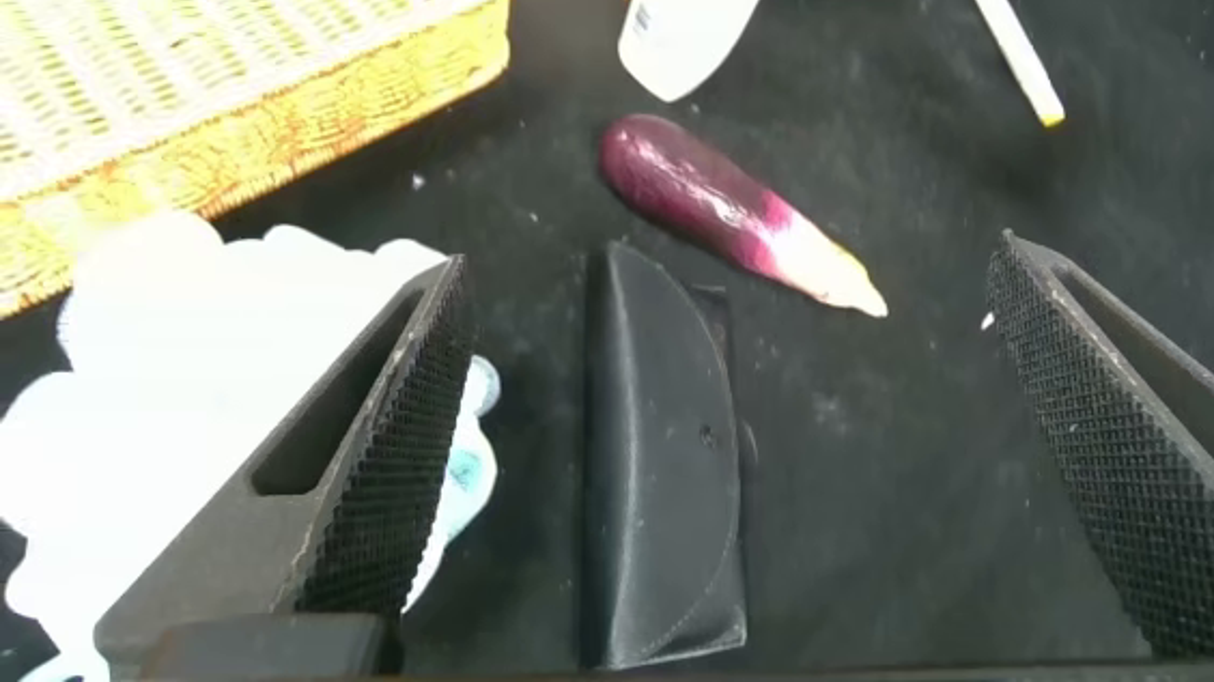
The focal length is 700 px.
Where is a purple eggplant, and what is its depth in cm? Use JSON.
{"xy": [681, 183], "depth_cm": 33.8}
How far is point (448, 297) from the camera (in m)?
0.107
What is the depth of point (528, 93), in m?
0.370
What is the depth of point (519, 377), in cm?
31.0
